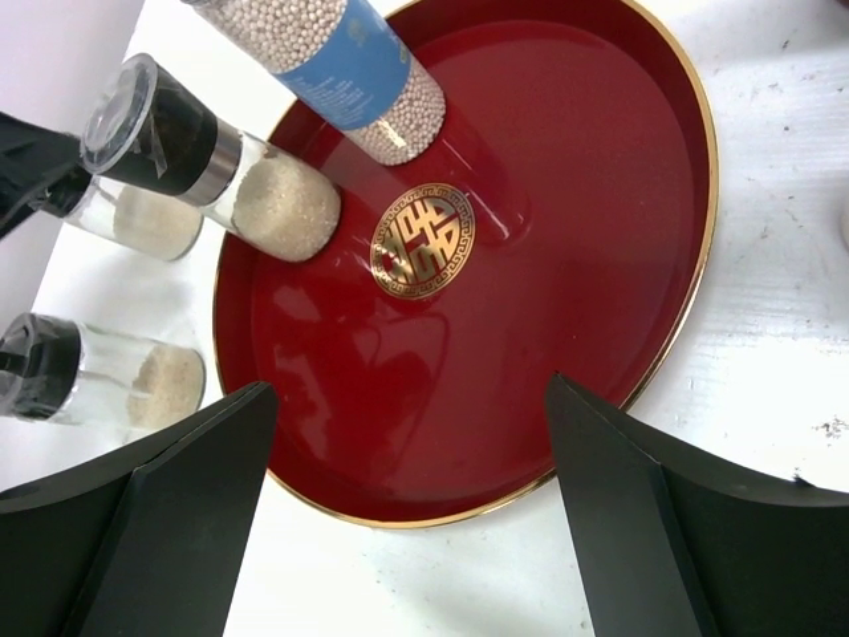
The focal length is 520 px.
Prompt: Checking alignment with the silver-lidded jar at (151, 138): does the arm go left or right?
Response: left

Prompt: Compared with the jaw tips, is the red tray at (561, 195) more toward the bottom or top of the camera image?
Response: top

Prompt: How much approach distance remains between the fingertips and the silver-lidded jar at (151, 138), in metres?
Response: 0.135

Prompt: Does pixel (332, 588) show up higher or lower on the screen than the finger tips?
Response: lower

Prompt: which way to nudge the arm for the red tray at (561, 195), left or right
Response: right

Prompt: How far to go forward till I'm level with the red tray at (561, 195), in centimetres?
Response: 13.0

